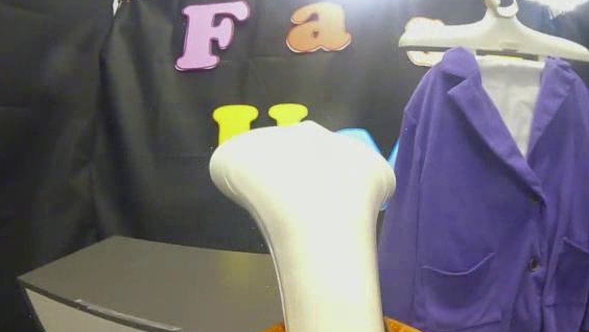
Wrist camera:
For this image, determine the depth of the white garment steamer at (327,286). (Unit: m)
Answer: 0.119 metres
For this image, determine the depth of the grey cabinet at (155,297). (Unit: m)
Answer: 0.434 metres
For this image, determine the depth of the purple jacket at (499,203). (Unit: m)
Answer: 0.461 metres
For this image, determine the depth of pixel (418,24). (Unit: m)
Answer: 1.098 metres
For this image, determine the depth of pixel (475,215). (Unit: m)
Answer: 0.471 metres
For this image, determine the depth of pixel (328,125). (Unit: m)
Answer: 1.124 metres
